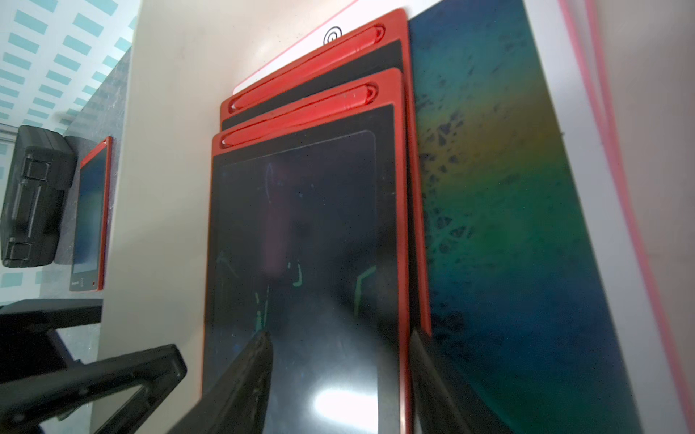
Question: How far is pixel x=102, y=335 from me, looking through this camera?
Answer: Roughly 13.7cm from the viewpoint.

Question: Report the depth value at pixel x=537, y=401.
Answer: Around 8.2cm.

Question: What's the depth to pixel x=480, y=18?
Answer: Roughly 10.2cm from the viewpoint.

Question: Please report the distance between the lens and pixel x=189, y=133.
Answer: It's 17.1cm away.

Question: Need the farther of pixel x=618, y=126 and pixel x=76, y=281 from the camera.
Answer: Pixel x=76, y=281 is further away.

